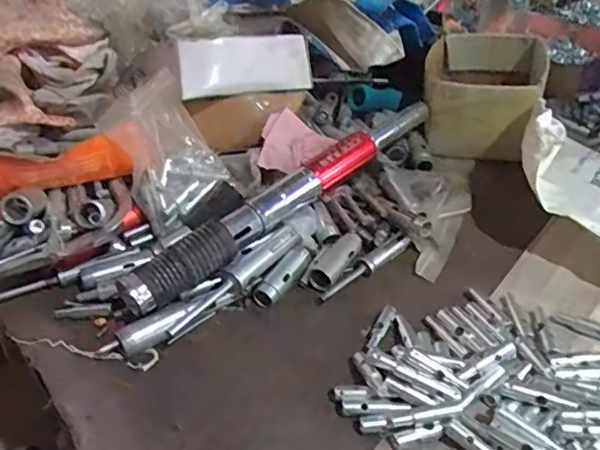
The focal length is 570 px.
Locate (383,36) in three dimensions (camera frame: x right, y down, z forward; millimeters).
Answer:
(98, -219, 664)

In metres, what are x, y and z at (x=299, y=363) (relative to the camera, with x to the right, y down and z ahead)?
(0.000, 0.114, 0.473)

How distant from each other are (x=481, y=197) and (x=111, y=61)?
0.41m

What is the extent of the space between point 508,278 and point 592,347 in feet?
0.32

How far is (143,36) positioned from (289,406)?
0.46 meters

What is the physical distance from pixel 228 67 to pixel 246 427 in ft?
1.22

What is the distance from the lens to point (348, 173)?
59.8cm

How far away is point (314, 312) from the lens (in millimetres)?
512

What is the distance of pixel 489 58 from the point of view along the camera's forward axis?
0.76 m

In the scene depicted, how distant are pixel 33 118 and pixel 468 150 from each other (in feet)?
1.56

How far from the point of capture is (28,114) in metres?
0.51

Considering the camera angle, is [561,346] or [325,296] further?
[325,296]

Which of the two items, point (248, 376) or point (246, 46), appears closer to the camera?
point (248, 376)

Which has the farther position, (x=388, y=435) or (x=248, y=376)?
(x=248, y=376)

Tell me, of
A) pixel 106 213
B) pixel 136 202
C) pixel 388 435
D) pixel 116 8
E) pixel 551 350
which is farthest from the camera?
pixel 116 8

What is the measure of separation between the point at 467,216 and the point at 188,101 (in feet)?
1.04

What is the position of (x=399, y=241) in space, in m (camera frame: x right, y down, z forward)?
(0.100, 0.016, 0.571)

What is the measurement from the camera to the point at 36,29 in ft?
1.78

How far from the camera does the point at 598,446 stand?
0.37 m

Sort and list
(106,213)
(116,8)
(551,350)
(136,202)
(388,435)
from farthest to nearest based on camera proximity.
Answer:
(116,8)
(136,202)
(106,213)
(551,350)
(388,435)

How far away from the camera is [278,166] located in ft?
2.01

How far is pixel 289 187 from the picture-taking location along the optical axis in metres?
0.56

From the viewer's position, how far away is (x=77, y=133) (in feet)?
1.87
